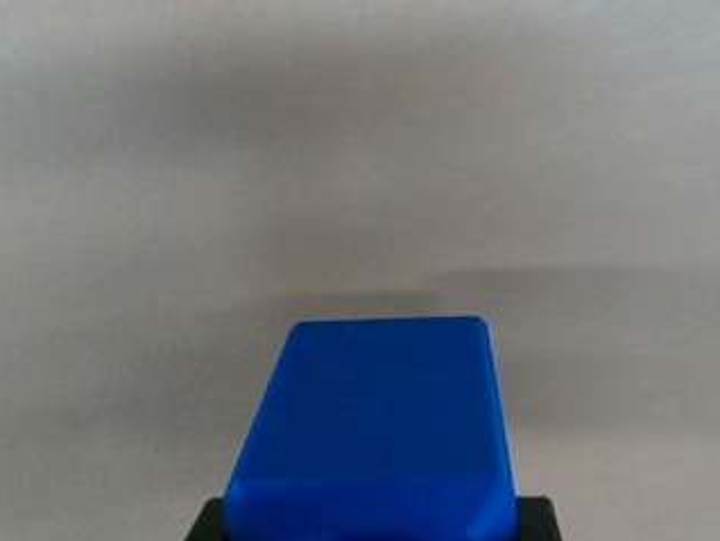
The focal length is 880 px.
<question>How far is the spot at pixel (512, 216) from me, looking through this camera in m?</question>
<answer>0.23</answer>
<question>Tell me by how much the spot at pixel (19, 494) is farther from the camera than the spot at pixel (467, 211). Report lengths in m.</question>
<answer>0.04</answer>
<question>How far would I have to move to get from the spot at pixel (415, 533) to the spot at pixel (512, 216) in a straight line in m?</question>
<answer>0.11</answer>
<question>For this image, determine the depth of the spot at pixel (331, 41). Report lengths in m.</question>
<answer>0.22</answer>
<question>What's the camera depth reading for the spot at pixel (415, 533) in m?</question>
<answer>0.14</answer>
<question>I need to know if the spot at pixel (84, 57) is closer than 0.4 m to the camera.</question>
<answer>Yes</answer>
